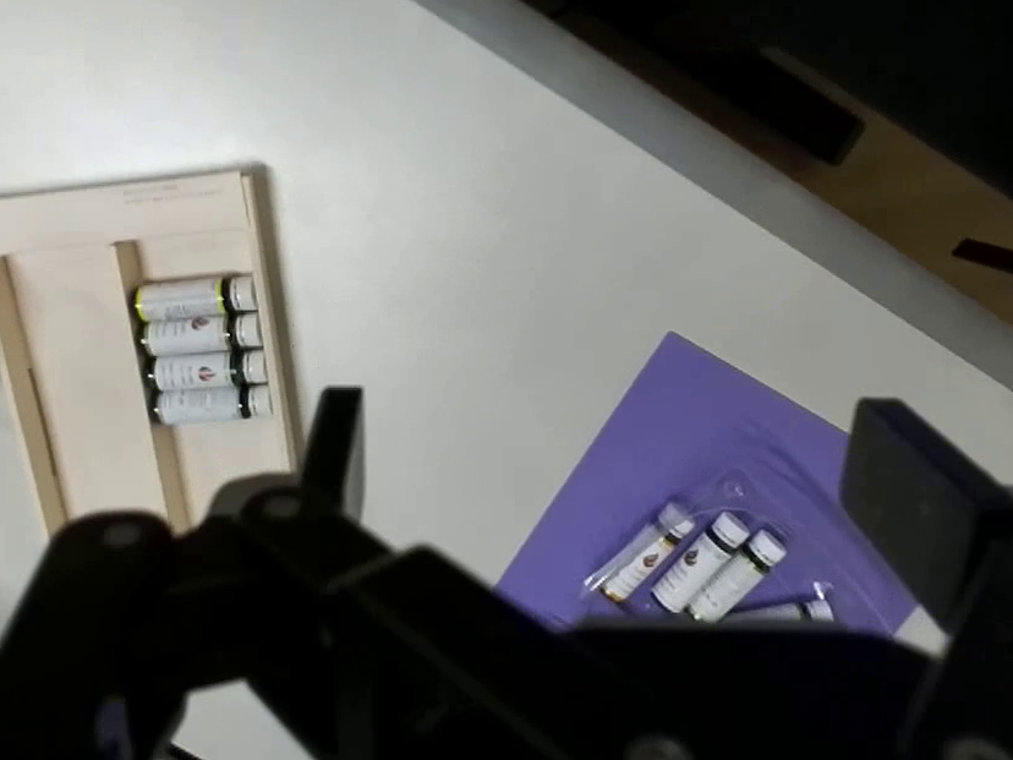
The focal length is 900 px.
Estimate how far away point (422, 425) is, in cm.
61.6
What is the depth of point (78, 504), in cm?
64.1
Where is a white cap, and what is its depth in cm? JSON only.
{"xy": [765, 543], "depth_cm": 59.8}
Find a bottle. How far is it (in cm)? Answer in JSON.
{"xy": [222, 296], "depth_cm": 57.8}
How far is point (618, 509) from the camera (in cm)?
62.6
